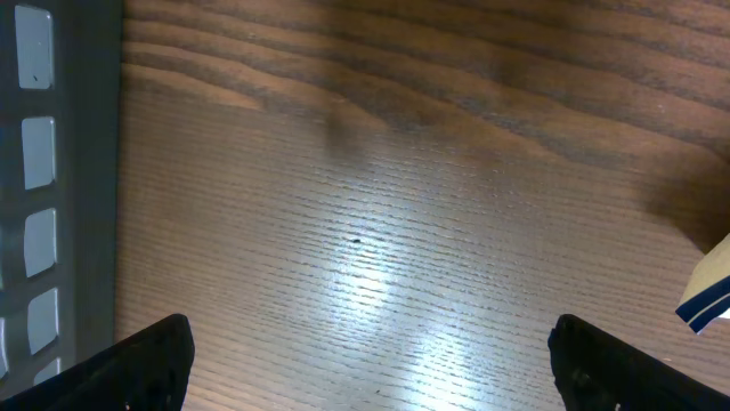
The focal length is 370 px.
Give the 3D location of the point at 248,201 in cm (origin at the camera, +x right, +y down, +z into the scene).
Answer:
(-6.0, -0.3, 18.6)

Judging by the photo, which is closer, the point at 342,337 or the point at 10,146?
the point at 10,146

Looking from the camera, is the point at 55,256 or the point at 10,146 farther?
the point at 55,256

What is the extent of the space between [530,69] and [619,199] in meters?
0.069

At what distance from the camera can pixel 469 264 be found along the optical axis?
0.580 feet

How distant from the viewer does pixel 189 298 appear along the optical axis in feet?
0.670

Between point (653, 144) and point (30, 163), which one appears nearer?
point (30, 163)

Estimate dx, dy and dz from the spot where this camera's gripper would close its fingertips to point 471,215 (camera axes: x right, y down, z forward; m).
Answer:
(0.049, -0.030, 0.076)

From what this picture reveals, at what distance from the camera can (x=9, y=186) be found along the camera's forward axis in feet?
0.413

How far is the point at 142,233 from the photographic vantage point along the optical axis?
199 mm

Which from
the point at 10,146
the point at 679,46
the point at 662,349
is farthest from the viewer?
the point at 662,349

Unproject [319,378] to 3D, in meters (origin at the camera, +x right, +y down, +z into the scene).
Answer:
(-0.026, 0.095, 0.204)

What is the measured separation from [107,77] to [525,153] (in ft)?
0.634

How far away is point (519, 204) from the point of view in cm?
16.7

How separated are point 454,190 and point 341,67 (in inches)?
2.94

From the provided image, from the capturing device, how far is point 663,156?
6.06 inches

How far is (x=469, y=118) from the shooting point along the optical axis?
0.162 meters

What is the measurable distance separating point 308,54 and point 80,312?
162 mm

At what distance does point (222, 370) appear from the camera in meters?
0.213

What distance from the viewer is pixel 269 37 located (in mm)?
166

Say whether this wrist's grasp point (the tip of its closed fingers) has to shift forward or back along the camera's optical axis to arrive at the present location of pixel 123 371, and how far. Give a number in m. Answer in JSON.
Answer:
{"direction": "back", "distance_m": 0.022}

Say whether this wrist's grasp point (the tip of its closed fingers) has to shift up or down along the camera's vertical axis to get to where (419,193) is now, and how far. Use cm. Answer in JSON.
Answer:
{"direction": "up", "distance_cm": 4.0}

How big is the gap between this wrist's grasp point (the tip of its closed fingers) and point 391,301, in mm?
94

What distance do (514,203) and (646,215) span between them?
56 mm

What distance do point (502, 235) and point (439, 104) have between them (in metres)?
0.067

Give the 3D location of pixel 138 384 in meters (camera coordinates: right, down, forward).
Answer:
(-0.049, 0.038, 0.079)

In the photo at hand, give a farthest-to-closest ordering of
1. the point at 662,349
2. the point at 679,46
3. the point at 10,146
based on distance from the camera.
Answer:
the point at 662,349, the point at 679,46, the point at 10,146
